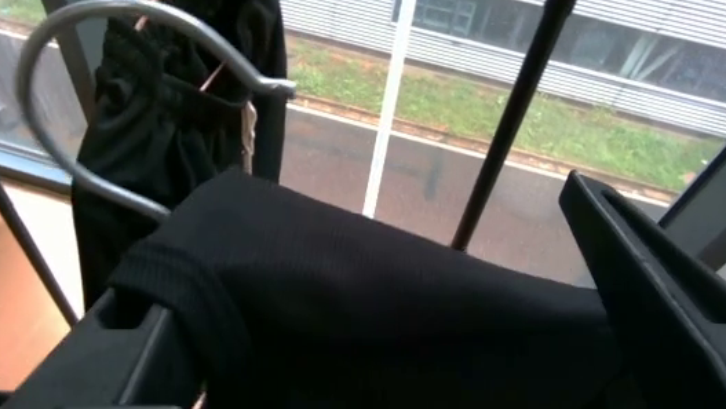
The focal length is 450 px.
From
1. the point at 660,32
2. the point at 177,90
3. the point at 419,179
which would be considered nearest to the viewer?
the point at 177,90

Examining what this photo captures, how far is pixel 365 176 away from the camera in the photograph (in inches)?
51.15

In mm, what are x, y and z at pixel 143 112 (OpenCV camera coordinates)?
(-194, -82, 399)

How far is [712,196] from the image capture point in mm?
938

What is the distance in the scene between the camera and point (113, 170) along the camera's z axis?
387mm

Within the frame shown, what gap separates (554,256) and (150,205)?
123.5cm

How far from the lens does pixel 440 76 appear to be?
40.44 inches

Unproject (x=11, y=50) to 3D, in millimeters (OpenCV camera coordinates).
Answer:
(-932, -410, 1190)

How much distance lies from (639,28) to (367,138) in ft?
2.146

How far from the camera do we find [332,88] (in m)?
1.123

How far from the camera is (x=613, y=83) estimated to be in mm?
945

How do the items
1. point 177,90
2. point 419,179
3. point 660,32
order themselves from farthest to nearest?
point 419,179 > point 660,32 > point 177,90

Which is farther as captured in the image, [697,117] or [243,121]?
[697,117]

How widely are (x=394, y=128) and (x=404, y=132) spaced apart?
27 millimetres

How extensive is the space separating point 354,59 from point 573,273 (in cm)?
91.5

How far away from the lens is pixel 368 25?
3.193 feet

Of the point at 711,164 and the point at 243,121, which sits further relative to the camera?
the point at 711,164

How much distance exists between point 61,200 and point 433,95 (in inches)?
53.25

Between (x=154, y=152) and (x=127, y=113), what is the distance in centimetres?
4.0

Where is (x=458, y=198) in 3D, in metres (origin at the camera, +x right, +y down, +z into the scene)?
(0.271, -0.016, 1.264)

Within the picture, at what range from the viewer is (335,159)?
50.45 inches

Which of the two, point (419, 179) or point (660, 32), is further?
point (419, 179)

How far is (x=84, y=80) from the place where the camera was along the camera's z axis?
103.1 centimetres
